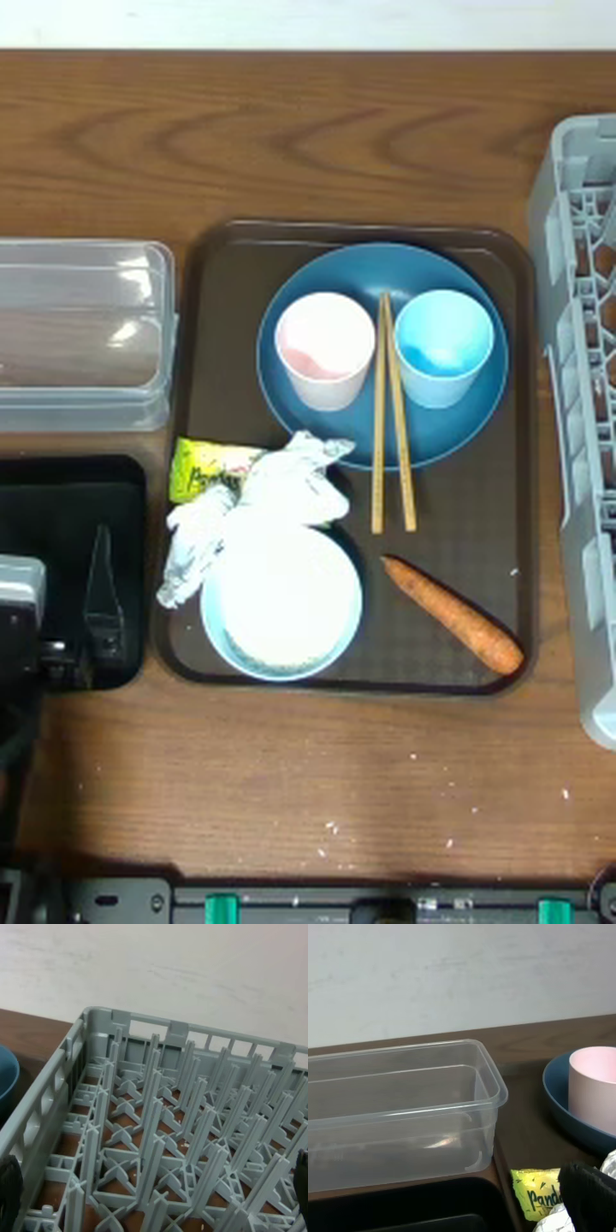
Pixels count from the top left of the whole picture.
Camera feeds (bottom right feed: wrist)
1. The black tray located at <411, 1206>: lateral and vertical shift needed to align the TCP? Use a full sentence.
Along its own axes, the gripper should go toward the black tray located at <411, 1206> by 1.6 centimetres left and 14.0 centimetres down.
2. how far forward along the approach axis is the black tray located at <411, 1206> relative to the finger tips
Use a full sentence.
Along the gripper's pointing direction, the black tray located at <411, 1206> lies ahead of the fingertips by 10.2 centimetres.
